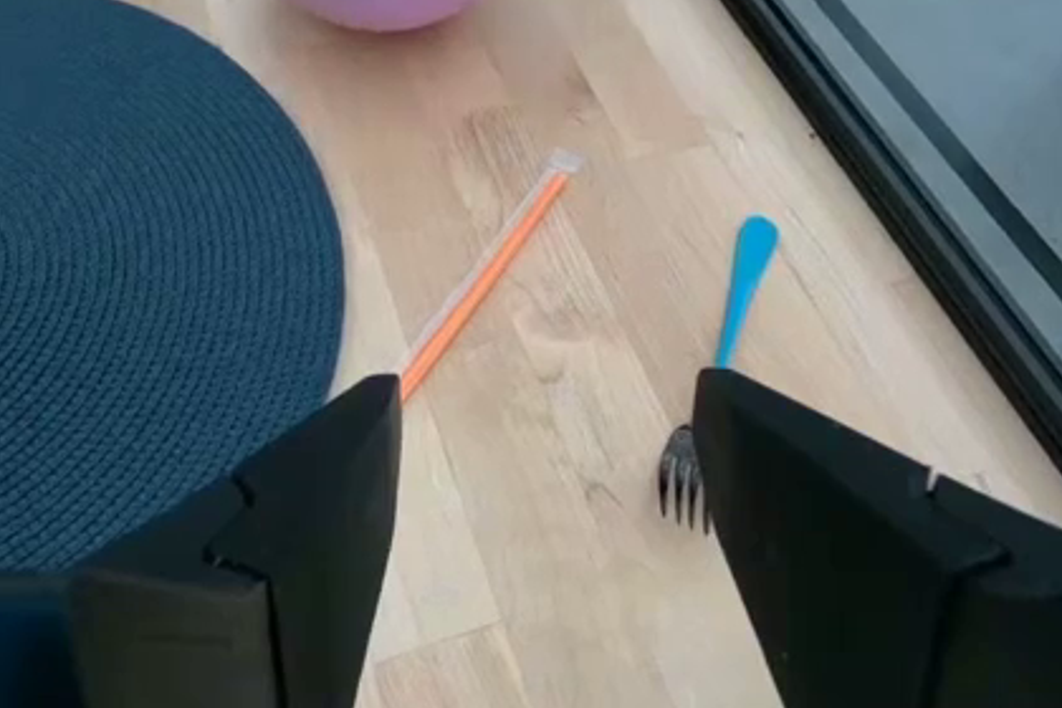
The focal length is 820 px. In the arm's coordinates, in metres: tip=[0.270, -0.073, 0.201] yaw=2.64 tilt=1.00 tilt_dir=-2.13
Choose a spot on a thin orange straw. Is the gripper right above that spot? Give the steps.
Thin orange straw: at (517, 241)
Spot straight below the gripper: (438, 681)
Error right in the picture: about 0.031 m
Error up in the picture: about 0.186 m
Picture right, in the arm's axes = (cos(yaw), sin(yaw)) = (cos(2.64), sin(2.64)) = (-0.877, 0.481)
Picture up, in the arm's axes = (-sin(yaw), cos(yaw)) = (-0.481, -0.877)
Move = error right * picture right + error up * picture up = 0.031 * (-0.877, 0.481) + 0.186 * (-0.481, -0.877) = (-0.117, -0.148) m
Goal = tip + move = (0.270, -0.073) + (-0.117, -0.148) = (0.153, -0.221) m
Length of the move = sqrt((-0.117)^2 + (-0.148)^2) = 0.189 m
Lined up (within 0.02 m)? 0.189 >= 0.02, so no
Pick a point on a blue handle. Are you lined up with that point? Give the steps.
Blue handle: at (757, 236)
Spot straight below the gripper: (438, 681)
Error right in the picture: about 0.150 m
Error up in the picture: about 0.199 m
Picture right, in the arm's axes = (cos(yaw), sin(yaw)) = (cos(2.64), sin(2.64)) = (-0.877, 0.481)
Picture up, in the arm's axes = (-sin(yaw), cos(yaw)) = (-0.481, -0.877)
Move = error right * picture right + error up * picture up = 0.150 * (-0.877, 0.481) + 0.199 * (-0.481, -0.877) = (-0.227, -0.102) m
Goal = tip + move = (0.270, -0.073) + (-0.227, -0.102) = (0.043, -0.175) m
Length of the move = sqrt((-0.227)^2 + (-0.102)^2) = 0.249 m
Lined up (within 0.02 m)? 0.249 >= 0.02, so no
